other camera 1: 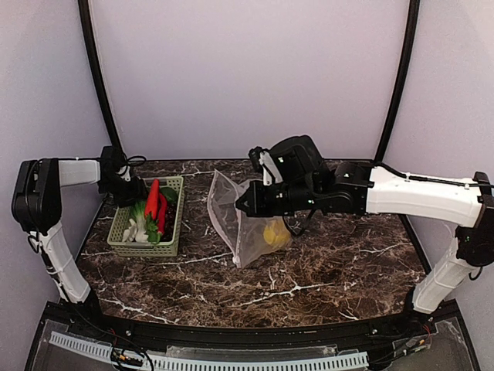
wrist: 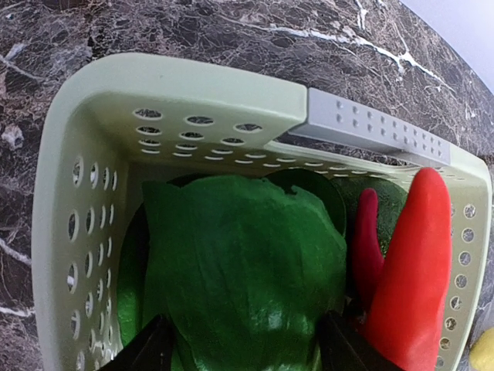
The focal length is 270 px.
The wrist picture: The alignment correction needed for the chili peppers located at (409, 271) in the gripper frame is 2 in right and 1 in up.
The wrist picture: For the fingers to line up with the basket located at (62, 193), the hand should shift 2 in left.
